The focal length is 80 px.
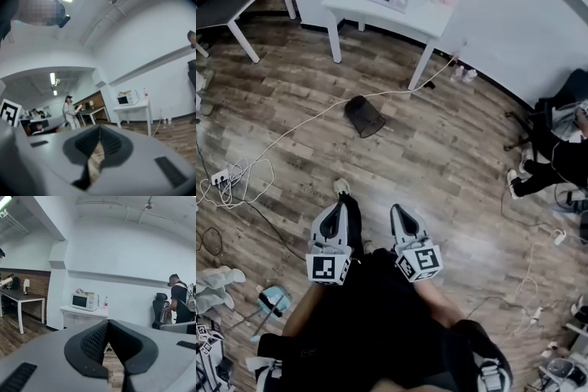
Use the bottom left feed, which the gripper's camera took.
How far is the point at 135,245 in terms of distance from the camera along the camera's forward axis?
1.45 m

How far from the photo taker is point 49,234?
175.6 centimetres

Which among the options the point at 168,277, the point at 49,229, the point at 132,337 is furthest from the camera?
the point at 168,277

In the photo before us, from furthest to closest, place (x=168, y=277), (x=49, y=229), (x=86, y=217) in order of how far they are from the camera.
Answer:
1. (x=86, y=217)
2. (x=168, y=277)
3. (x=49, y=229)

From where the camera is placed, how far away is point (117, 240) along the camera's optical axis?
1488mm

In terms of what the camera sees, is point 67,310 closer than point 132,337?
No

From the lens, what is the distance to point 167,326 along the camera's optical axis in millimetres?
123

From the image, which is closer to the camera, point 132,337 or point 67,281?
point 132,337

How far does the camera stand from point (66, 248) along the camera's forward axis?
145.6cm

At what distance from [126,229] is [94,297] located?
72.43 inches

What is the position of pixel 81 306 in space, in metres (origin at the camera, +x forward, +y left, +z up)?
(1.305, 0.275, -0.216)

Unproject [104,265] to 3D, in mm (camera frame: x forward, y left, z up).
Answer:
(1551, -123, 604)

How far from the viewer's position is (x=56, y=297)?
168.1 cm

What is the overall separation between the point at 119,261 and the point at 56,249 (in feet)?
4.81

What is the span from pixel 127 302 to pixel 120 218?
2241mm

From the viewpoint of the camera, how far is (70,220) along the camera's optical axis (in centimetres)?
130.8

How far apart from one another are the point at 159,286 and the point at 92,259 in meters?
1.75

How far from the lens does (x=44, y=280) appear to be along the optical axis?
1948 mm

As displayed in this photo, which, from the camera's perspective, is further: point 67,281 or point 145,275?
point 67,281

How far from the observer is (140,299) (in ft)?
5.36

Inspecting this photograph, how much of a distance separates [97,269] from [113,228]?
1.18m

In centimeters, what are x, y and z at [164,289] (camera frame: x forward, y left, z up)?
(153.9, -166.2, 6.8)

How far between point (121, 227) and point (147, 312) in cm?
223.4
